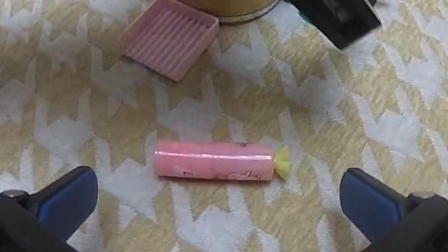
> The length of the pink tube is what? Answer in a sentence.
A ruler laid along the pink tube would read about 2.4 in.
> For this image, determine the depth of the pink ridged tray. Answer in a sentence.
Measured from the camera, the pink ridged tray is 8.8 in away.
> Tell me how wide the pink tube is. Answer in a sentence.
A grasp on the pink tube requires a jaw opening of about 0.7 in.
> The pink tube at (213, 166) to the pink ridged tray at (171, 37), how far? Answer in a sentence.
Going straight from the pink tube to the pink ridged tray covers 3.2 in.
